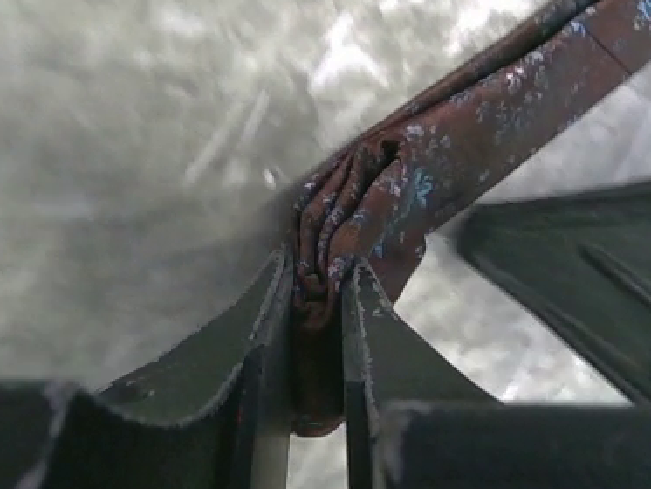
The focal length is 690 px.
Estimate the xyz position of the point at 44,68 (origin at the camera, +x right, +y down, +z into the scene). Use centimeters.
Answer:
(-5.5, -3.4, 13.2)

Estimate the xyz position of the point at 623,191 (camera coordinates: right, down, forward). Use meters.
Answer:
(0.083, -0.015, 0.186)

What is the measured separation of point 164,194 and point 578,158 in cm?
16.1

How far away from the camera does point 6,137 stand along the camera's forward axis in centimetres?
13.1

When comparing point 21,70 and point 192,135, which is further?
point 192,135

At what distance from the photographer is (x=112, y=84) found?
14.0 cm

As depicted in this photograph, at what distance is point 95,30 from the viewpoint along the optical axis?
0.135 metres

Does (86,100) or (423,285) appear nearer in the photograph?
(86,100)

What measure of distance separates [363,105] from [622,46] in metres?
0.115

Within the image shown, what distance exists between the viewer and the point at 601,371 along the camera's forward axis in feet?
0.603

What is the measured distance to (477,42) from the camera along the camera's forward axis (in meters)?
0.200

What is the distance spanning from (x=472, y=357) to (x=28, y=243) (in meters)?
0.153

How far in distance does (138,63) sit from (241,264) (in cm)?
5.5

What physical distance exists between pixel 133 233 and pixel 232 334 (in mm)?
62

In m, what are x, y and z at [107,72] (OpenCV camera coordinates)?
(-0.045, -0.035, 0.139)

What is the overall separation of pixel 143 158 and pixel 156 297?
33 millimetres

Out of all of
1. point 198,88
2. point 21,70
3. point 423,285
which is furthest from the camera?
point 423,285

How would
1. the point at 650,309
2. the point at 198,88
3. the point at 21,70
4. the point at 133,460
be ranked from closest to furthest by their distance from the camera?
the point at 133,460
the point at 21,70
the point at 198,88
the point at 650,309

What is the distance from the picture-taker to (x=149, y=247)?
15.5 centimetres

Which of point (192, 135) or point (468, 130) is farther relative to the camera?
point (468, 130)

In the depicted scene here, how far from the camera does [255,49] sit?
0.516ft

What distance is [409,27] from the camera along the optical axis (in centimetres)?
18.3

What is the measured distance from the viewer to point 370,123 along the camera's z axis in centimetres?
18.4
